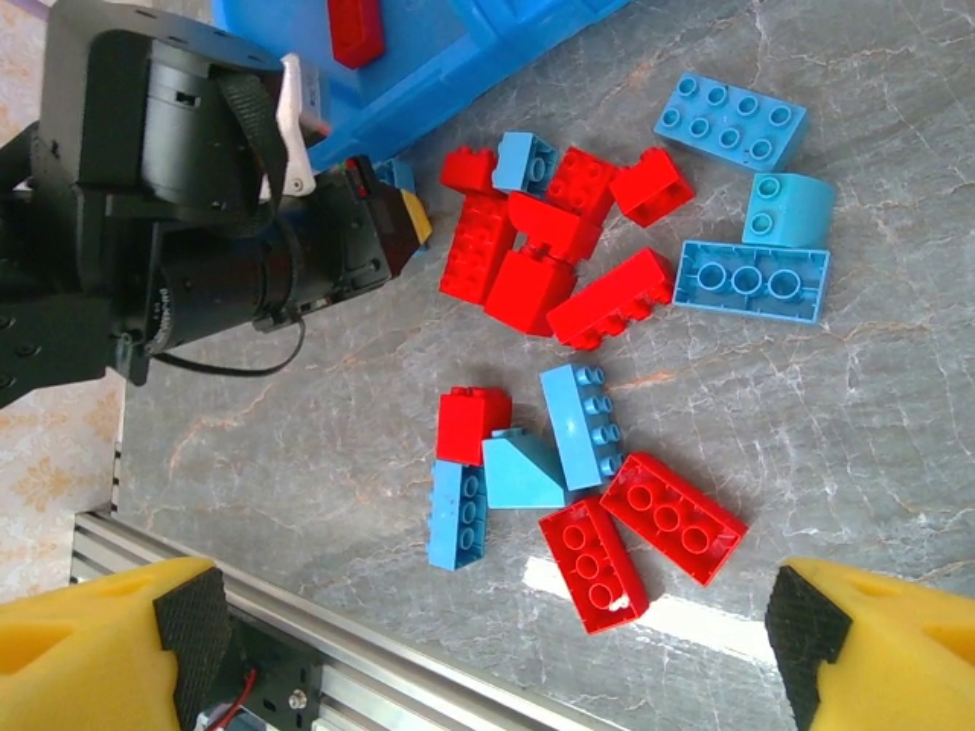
Express, in the camera's frame, the shift needed to bring the outer blue brick located at [750, 130] to the location of the light blue brick located at [581, 410]: left/right, up/down, forward/back. Give it in cm. 8 to the left, 13 down and 3 forward
Quick check: is the red lego located at [648, 495] within 50 centimeters of the fingertips on the gripper, as the crow flies? yes
